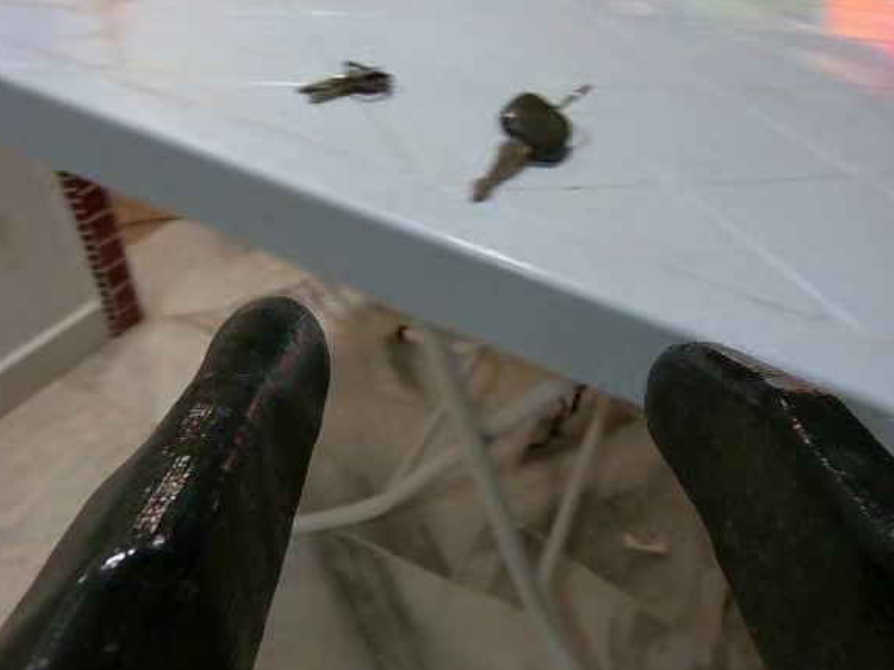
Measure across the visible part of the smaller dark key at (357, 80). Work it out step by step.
Physical span ≈ 4.5 cm
Edges: (304, 84), (391, 78)
Apparent span = √((391 − 304)² + (84 − 78)²) = 87 px
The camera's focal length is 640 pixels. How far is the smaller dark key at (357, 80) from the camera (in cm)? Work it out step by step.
Depth = focal length × physical span / apparent span = 640 × 4.5 / 87 = 33.1 cm
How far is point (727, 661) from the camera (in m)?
0.86
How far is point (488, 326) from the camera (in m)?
0.24
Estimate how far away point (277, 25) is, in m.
0.38
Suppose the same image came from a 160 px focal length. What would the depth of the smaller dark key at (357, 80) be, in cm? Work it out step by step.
Depth = focal length × physical span / apparent span = 160 × 4.5 / 87 = 8.3 cm
